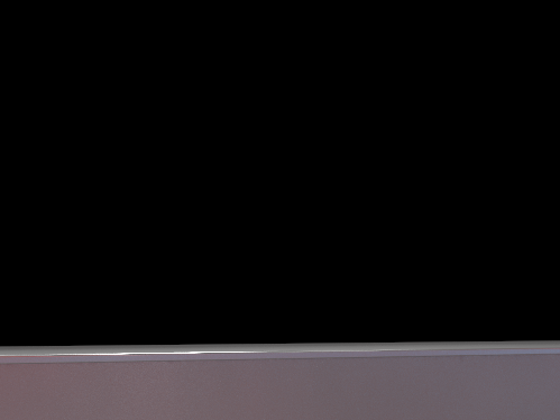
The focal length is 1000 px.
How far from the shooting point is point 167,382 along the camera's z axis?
1.25m

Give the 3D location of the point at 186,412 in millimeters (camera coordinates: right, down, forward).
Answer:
(-118, 256, 1254)

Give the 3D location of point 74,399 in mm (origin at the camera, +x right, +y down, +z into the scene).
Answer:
(-247, 228, 1201)

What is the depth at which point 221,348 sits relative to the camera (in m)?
1.65

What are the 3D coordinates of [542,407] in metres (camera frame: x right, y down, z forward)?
(0.40, 0.30, 1.47)

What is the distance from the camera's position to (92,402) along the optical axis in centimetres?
121

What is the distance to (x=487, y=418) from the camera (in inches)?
56.4

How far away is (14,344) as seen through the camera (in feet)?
6.42

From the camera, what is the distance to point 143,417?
1.23 m

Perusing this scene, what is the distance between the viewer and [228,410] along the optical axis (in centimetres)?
128

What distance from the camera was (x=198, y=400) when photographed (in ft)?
4.14

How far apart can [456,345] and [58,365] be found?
0.91 metres

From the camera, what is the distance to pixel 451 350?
4.65 ft
